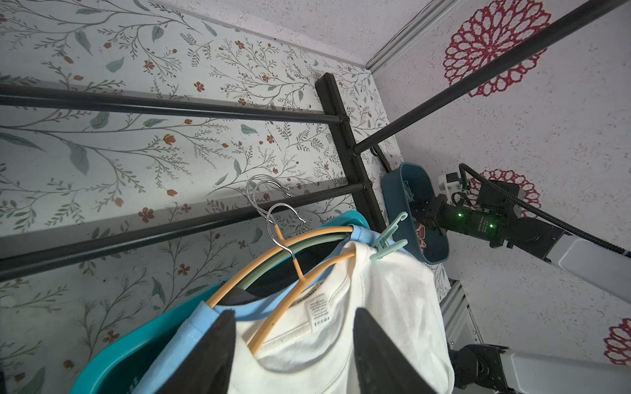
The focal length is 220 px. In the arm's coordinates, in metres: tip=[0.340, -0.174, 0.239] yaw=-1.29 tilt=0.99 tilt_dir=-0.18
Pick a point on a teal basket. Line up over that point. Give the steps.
Teal basket: at (112, 374)
Spot straight below the gripper: (222, 304)
Offset right in the image ≈ -0.065 m
Offset up in the image ≈ -0.040 m
Image right, in the arm's axes = (cos(yaw), sin(yaw)) = (cos(-1.29), sin(-1.29)) = (0.277, -0.961)
Image up, in the arm's axes = (-sin(yaw), cos(yaw)) = (0.961, 0.277)
Move = offset right × image right + offset up × image up = -0.065 × (0.277, -0.961) + (-0.040) × (0.961, 0.277) = (-0.056, 0.051) m
Target = tip + move = (0.340, -0.174) + (-0.056, 0.051) = (0.284, -0.123) m
Distance to move = √((-0.056)² + 0.051²) = 0.076 m
Lined up before the move (within 0.02 m)? 0.076 ≥ 0.02, so no
